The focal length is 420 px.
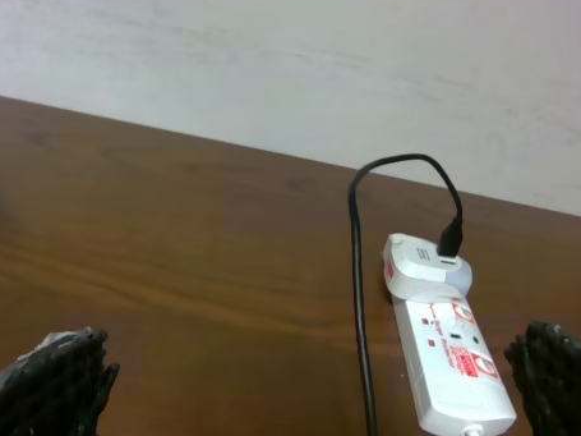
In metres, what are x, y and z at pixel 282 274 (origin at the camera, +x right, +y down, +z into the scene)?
(-0.007, 0.051, 0.377)

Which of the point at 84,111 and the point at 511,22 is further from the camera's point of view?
the point at 84,111

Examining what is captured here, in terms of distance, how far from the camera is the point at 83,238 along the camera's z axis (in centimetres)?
37.6

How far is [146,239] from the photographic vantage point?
388 mm

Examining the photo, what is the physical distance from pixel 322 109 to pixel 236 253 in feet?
0.939

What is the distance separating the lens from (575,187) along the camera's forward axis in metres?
0.615

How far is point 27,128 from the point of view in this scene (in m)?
0.549

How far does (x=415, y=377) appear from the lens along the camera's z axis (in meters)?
0.292

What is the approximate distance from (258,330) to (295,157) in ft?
1.111

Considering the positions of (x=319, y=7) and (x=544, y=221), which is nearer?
(x=319, y=7)

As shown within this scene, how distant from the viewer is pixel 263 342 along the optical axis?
0.307 m

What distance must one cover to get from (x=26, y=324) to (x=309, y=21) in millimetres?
455

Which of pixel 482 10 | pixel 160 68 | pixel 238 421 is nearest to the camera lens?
pixel 238 421

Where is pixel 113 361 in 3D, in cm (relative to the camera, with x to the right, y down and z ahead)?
(-11.6, 9.4, 27.4)

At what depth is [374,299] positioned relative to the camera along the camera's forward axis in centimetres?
36.7

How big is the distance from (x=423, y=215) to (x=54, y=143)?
472mm

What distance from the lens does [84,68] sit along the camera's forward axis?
22.92 inches

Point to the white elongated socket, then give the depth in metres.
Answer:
[452,363], 0.292 metres
